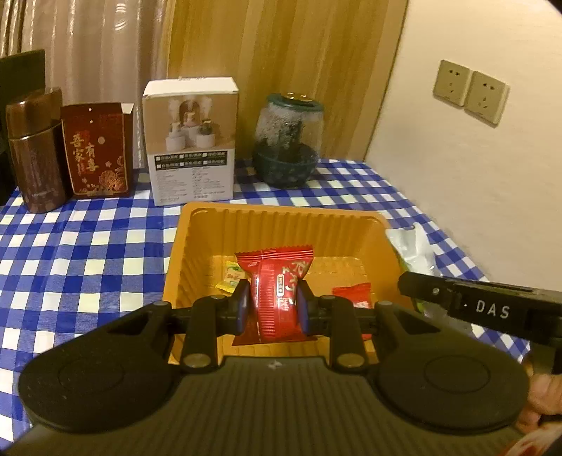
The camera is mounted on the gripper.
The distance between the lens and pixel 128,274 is 28.4 centimetres.
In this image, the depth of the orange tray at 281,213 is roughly 32.7 centimetres.
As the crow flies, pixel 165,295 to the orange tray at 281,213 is 17.6 centimetres.
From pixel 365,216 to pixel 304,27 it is 38.5 centimetres.
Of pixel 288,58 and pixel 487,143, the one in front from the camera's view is pixel 487,143.
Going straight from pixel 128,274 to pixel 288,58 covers 46.9 centimetres.
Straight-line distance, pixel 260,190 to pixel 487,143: 45.0 centimetres.
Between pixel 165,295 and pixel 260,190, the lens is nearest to pixel 165,295.
